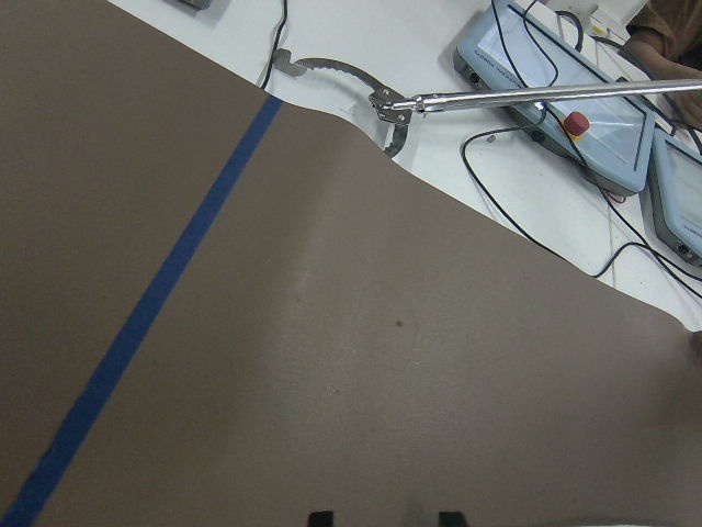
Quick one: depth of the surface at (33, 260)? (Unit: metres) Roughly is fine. 0.22
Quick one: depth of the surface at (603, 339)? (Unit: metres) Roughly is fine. 0.35
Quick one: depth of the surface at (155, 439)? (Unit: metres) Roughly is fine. 0.21
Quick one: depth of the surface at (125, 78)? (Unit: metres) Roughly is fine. 0.29
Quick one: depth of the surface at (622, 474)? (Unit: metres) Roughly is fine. 0.30
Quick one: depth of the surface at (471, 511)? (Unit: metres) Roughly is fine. 0.25
